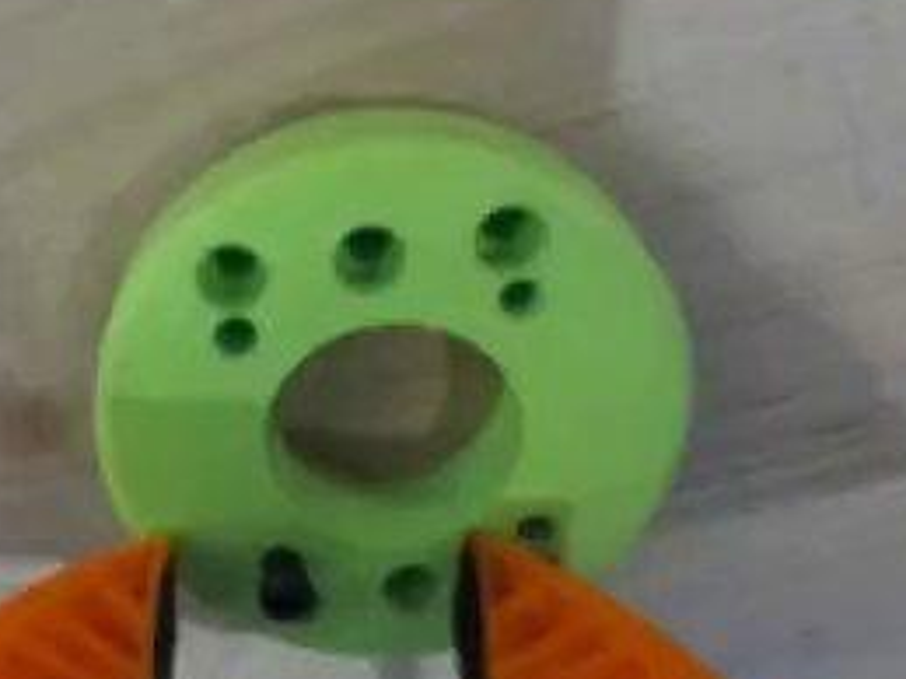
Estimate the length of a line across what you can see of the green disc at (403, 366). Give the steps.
Real size ~ 9.1 cm
Opposite edges: (113, 502), (646, 254)
Apparent size = sqrt((646 - 113)**2 + (502 - 254)**2) = 588 px
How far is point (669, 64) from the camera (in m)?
0.180
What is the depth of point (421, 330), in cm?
19.9
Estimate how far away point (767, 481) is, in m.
0.218
